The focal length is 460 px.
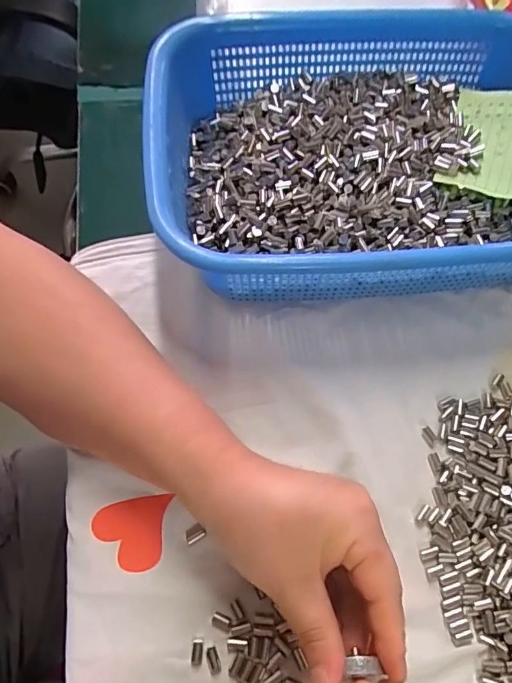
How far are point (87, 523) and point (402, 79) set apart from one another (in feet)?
1.254

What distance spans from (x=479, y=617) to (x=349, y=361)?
170 mm

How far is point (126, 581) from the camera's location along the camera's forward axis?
0.826ft

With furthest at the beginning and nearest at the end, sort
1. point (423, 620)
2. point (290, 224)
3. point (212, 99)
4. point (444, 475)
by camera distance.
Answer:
point (212, 99) → point (290, 224) → point (444, 475) → point (423, 620)

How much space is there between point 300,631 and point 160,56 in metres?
0.354

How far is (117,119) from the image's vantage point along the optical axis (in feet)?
1.387

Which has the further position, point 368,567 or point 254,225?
point 254,225

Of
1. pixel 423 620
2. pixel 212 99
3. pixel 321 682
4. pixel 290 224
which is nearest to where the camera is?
pixel 321 682

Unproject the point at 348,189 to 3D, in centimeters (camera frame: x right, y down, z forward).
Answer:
(6.4, -10.1, 32.1)

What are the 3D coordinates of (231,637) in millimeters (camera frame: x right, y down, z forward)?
(-14, 161, 236)

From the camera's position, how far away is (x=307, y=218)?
0.309 metres

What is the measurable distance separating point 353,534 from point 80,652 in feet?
0.547

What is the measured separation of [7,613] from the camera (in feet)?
1.257

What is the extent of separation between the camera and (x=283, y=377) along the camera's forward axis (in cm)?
30.0

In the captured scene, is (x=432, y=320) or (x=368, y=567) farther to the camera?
(x=432, y=320)

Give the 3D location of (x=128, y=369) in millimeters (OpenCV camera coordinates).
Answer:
(-67, 16, 253)

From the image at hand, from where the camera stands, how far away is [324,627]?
0.189m

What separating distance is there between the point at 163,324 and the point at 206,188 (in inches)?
3.89

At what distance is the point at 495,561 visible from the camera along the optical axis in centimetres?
24.1

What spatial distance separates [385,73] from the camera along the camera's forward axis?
367 mm

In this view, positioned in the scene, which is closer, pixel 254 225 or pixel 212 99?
pixel 254 225

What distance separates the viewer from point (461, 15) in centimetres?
34.6

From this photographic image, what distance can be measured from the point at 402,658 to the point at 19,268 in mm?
273
